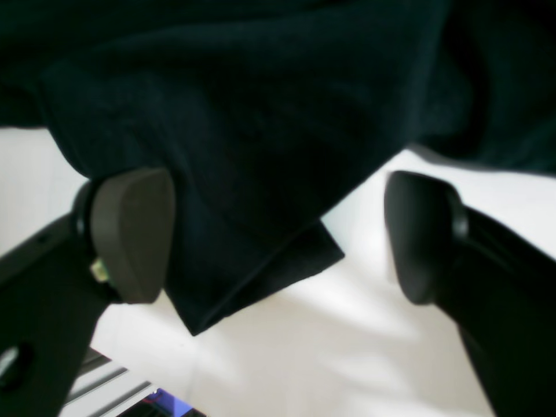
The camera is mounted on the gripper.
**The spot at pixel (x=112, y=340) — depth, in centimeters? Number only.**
22.4

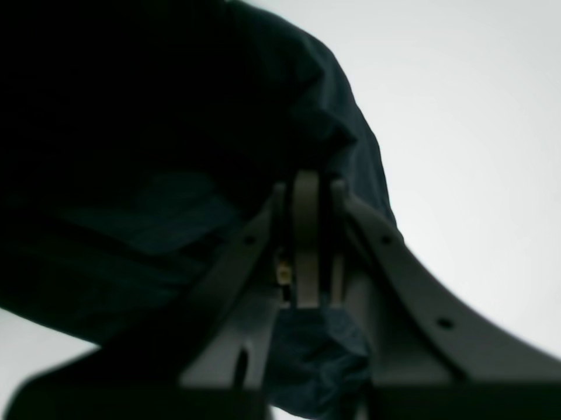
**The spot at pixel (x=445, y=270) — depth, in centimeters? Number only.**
27.5

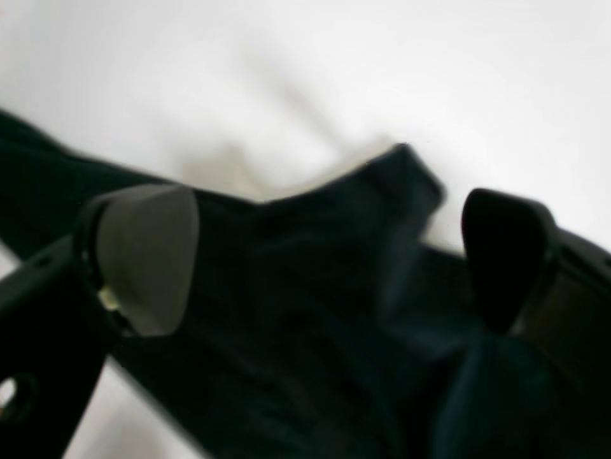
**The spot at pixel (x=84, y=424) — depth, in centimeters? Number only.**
30.6

